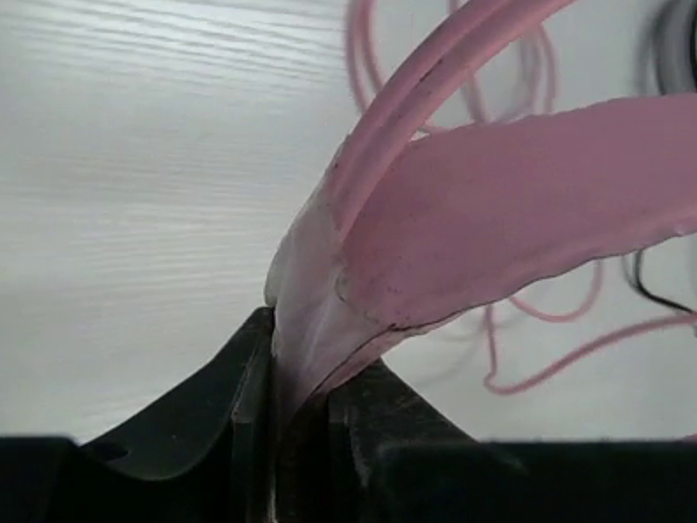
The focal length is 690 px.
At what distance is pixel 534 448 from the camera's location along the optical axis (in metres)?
0.034

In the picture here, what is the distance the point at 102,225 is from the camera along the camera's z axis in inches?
12.50

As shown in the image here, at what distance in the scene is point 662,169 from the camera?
0.109 meters

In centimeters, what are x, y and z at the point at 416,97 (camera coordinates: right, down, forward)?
(1.1, -2.7, 11.2)

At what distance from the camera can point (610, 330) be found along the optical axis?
0.541 meters

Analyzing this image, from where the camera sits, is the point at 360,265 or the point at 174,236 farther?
the point at 174,236

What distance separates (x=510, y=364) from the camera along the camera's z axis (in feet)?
1.583

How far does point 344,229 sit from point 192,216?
245 millimetres

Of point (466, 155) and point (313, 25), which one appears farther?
point (313, 25)

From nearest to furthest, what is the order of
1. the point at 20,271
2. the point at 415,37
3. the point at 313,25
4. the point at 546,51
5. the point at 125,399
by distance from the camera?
1. the point at 20,271
2. the point at 125,399
3. the point at 313,25
4. the point at 415,37
5. the point at 546,51

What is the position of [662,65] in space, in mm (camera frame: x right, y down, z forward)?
(234, -146, 512)

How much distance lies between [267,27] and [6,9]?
12.4 cm

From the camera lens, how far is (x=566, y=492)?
33 mm

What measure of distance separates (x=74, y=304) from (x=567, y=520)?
31.5cm

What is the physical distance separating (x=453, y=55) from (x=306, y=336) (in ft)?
0.165

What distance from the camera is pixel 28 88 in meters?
0.293

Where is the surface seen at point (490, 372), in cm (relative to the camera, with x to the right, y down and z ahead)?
(9.7, 7.6, 47.2)

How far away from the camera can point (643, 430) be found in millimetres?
583

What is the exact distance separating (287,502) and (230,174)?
0.861ft

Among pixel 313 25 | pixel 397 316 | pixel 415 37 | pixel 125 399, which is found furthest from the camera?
pixel 415 37

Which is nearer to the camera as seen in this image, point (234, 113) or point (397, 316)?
point (397, 316)

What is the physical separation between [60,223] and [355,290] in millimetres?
245

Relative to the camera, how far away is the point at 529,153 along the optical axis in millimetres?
115
